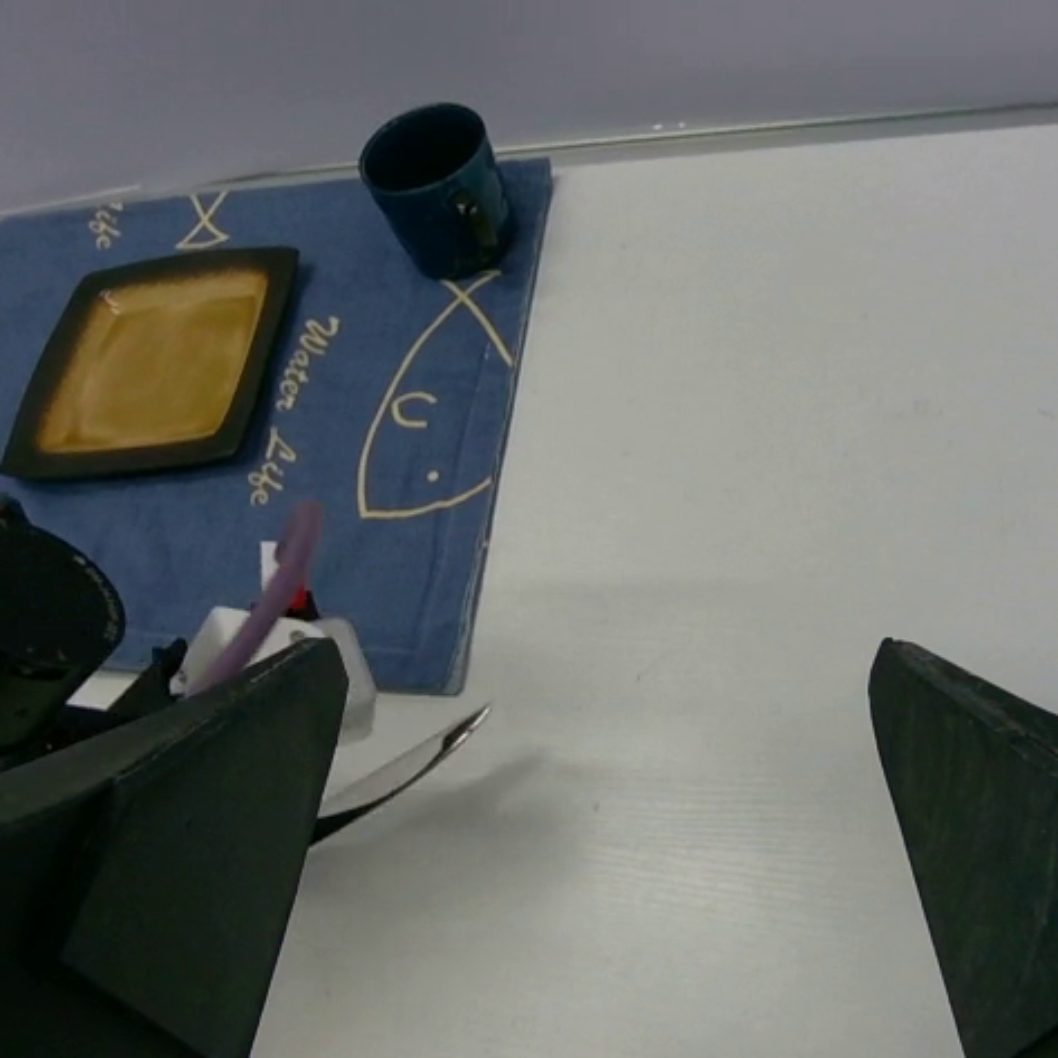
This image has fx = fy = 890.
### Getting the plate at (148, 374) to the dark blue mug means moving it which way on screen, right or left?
right

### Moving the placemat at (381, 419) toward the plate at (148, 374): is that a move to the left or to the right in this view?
left

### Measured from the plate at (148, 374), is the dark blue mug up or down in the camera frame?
up

